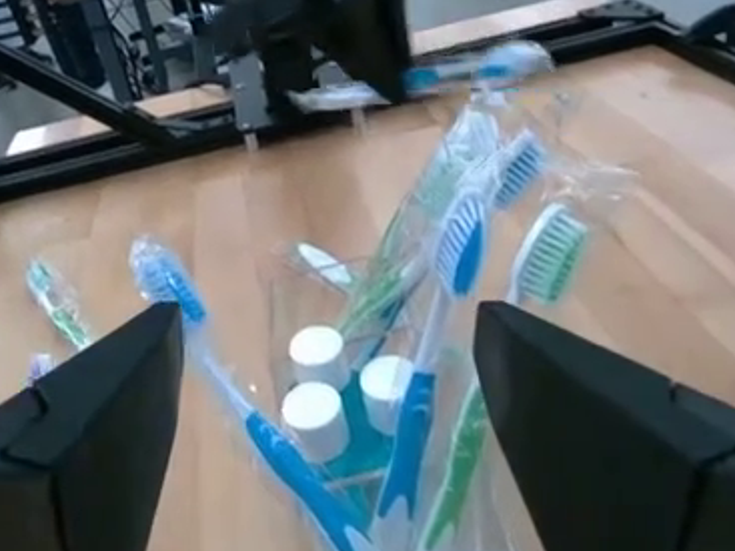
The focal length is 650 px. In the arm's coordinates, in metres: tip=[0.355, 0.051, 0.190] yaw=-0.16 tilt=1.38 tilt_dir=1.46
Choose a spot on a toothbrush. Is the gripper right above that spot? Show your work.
Toothbrush: pixel (165, 283)
Going straight down, the gripper lands: below the image
Gap right in the image ~ -0.058 m
Gap up in the image ~ 0.086 m
Image right, in the arm's axes = (cos(yaw), sin(yaw)) = (cos(-0.16), sin(-0.16)) = (0.987, -0.159)
Image up, in the arm's axes = (-sin(yaw), cos(yaw)) = (0.159, 0.987)
Move = gap right * image right + gap up * image up = -0.058 * (0.987, -0.159) + 0.086 * (0.159, 0.987) = (-0.044, 0.094) m
Goal = tip + move = (0.355, 0.051) + (-0.044, 0.094) = (0.311, 0.145) m
Distance to move = sqrt((-0.044)**2 + 0.094**2) = 0.104 m
Lined up (within 0.02 m)? 0.104 >= 0.02, so no
